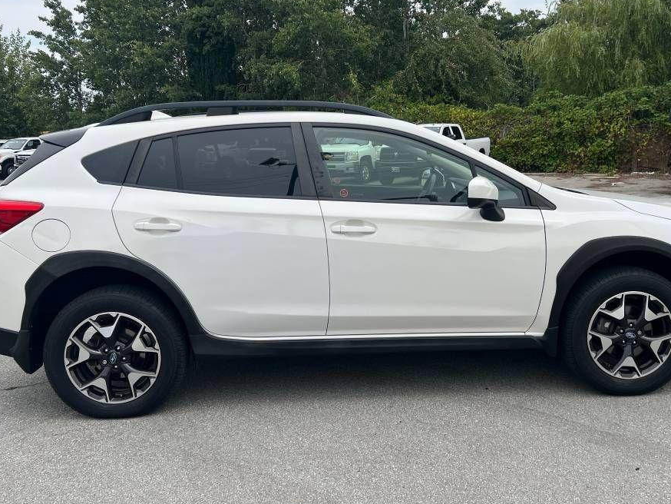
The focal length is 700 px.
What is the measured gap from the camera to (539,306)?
3.85 meters

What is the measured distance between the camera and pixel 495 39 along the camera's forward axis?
119ft

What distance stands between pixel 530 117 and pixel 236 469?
22.0 meters

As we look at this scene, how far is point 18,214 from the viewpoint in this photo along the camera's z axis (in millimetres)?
3847

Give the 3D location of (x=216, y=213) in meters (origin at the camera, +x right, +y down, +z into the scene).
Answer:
(-0.63, -0.21, 3.80)

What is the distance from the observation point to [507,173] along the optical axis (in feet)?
12.9

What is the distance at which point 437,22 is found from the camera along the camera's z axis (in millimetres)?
35690

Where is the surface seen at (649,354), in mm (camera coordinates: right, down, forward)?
(1779, 581, 3892)

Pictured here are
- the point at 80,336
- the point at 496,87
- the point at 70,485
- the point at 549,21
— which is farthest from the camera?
the point at 496,87

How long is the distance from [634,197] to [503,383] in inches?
62.4

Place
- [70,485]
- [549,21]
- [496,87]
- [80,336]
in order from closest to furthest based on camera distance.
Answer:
[70,485]
[80,336]
[549,21]
[496,87]

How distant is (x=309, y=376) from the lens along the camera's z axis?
4.53 meters

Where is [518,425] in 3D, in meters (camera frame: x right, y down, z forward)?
(0.96, 0.90, 3.64)

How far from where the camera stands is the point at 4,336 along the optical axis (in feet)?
12.8

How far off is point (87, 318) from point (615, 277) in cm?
285

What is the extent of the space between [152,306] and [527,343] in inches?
81.4

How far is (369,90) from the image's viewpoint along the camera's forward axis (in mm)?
35882

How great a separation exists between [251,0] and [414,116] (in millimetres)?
12285

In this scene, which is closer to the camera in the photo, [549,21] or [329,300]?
[329,300]

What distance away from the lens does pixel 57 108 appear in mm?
43174

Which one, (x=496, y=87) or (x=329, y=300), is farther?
(x=496, y=87)

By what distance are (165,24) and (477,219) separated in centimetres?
3692

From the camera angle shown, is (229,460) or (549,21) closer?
(229,460)
